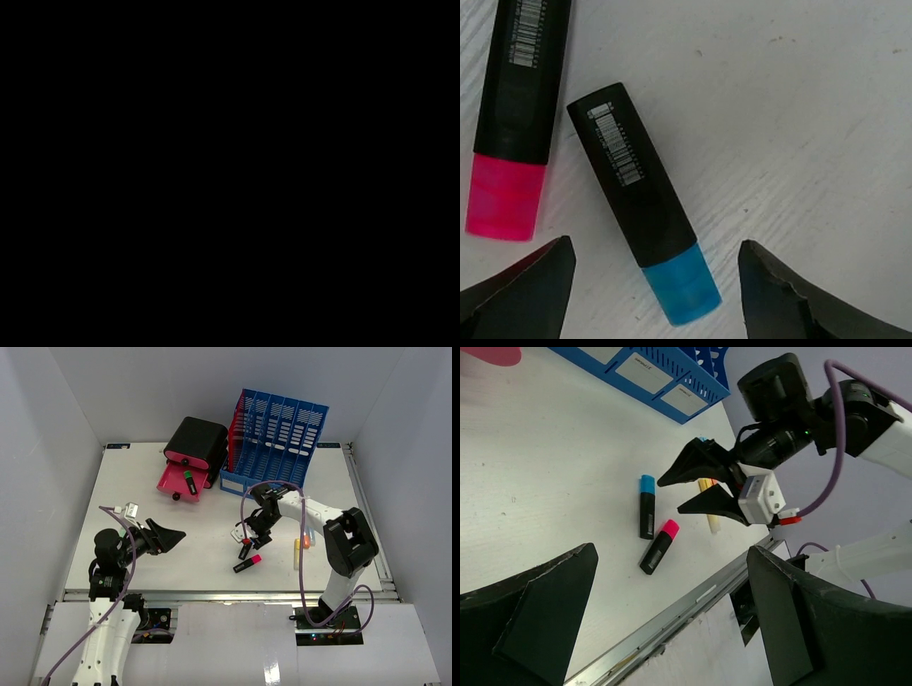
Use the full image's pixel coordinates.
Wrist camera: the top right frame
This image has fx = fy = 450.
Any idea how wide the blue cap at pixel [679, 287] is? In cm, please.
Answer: Just about 2.5 cm.
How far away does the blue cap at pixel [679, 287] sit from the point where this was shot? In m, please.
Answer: The camera is 0.191 m from the blue cap at pixel [679, 287].
